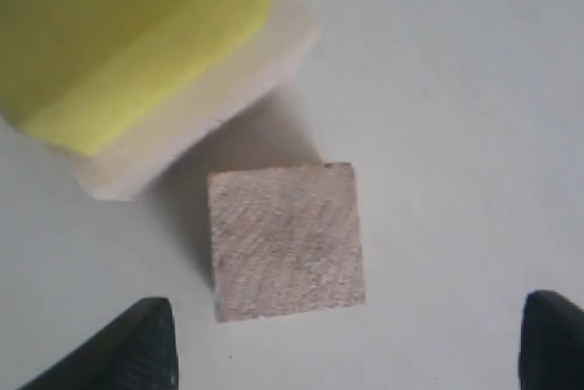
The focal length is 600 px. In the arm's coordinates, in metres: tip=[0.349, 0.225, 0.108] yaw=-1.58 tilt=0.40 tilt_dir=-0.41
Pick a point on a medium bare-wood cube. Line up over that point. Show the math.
Medium bare-wood cube: at (285, 222)
Going straight down, the gripper lands at: (303, 276)
Offset right in the picture ≈ -0.005 m
Offset up in the picture ≈ 0.018 m
Picture right, in the arm's axes = (cos(yaw), sin(yaw)) = (cos(-1.58), sin(-1.58)) = (-0.009, -1.000)
Picture up, in the arm's axes = (-sin(yaw), cos(yaw)) = (1.000, -0.009)
Move = offset right * picture right + offset up * picture up = -0.005 * (-0.009, -1.000) + 0.018 * (1.000, -0.009) = (0.018, 0.005) m
Goal = tip + move = (0.349, 0.225) + (0.018, 0.005) = (0.367, 0.230) m
Length of the move = sqrt(0.018^2 + 0.005^2) = 0.019 m
Already lined up (within 0.02 m)? 0.019 < 0.02, so yes
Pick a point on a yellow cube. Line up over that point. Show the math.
Yellow cube: at (94, 7)
Going straight down, the gripper lands at: (303, 276)
Offset right in the picture ≈ -0.047 m
Offset up in the picture ≈ 0.062 m
Picture right, in the arm's axes = (cos(yaw), sin(yaw)) = (cos(-1.58), sin(-1.58)) = (-0.009, -1.000)
Picture up, in the arm's axes = (-sin(yaw), cos(yaw)) = (1.000, -0.009)
Move = offset right * picture right + offset up * picture up = -0.047 * (-0.009, -1.000) + 0.062 * (1.000, -0.009) = (0.062, 0.046) m
Goal = tip + move = (0.349, 0.225) + (0.062, 0.046) = (0.411, 0.271) m
Length of the move = sqrt(0.062^2 + 0.046^2) = 0.077 m
Already lined up (within 0.02 m)? 0.077 >= 0.02, so no
